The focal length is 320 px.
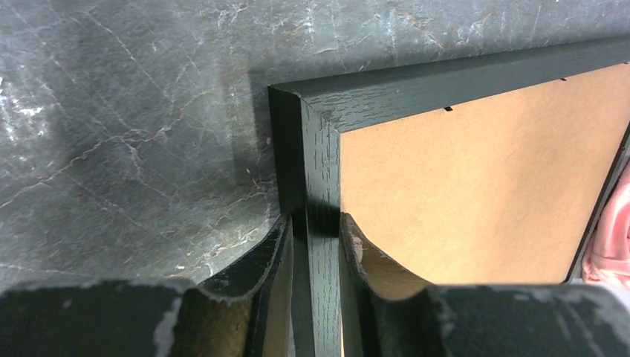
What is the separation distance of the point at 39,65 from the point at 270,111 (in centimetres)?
7.4

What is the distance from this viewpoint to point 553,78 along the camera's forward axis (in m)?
0.21

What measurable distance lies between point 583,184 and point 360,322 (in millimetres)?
399

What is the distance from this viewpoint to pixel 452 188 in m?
0.21

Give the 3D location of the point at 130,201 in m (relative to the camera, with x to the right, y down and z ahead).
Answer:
(-0.070, 0.008, 0.118)

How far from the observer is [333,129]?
0.13 metres

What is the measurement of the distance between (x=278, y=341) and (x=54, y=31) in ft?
0.35

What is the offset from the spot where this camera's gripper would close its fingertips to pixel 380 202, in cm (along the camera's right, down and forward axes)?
(3.5, -0.6, 2.5)

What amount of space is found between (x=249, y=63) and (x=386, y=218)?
0.359 feet

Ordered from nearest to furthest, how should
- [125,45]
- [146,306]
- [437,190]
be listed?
[146,306]
[125,45]
[437,190]

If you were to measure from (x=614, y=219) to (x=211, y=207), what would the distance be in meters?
0.64

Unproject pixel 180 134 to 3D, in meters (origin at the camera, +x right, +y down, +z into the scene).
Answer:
(-0.052, -0.017, 0.119)

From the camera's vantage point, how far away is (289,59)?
0.433 ft

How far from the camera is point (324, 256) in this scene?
0.15 metres

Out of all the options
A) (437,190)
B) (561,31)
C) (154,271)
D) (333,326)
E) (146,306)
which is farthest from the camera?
(561,31)

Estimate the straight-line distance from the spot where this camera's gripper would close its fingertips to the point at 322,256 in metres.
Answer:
0.02

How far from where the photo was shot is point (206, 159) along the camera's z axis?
0.13 metres

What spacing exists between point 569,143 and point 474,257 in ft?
0.47

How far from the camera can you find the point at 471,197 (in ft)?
0.75

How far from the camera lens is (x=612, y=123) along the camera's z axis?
332mm

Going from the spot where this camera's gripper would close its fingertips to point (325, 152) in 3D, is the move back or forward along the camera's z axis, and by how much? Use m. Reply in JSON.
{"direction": "back", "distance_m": 0.020}

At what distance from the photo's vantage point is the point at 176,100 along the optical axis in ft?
0.37

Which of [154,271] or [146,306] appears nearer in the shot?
[146,306]

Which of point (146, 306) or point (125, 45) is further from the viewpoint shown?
point (125, 45)

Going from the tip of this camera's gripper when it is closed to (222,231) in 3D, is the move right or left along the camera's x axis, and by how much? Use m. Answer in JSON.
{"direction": "left", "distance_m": 0.042}

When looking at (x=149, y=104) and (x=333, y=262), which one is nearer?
(x=149, y=104)

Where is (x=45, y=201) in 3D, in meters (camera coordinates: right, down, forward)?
(-0.089, 0.007, 0.103)
